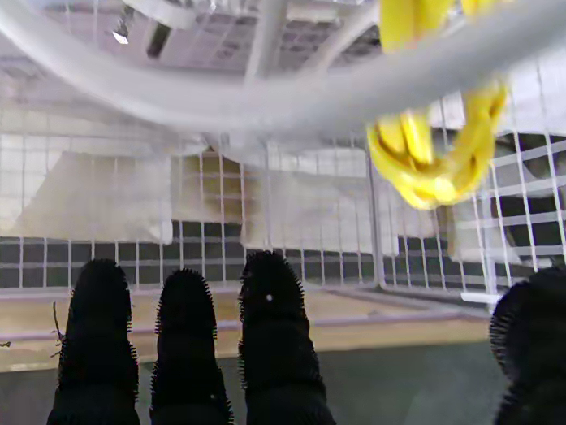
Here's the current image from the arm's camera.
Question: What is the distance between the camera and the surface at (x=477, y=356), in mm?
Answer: 932mm.

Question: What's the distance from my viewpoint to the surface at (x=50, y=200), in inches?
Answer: 25.4in.

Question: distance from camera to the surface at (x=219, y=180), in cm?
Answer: 77.4cm.

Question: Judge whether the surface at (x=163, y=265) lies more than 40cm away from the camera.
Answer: Yes.

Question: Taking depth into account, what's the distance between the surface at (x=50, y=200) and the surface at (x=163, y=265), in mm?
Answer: 209mm.

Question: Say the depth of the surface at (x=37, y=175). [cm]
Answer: 63.9cm.

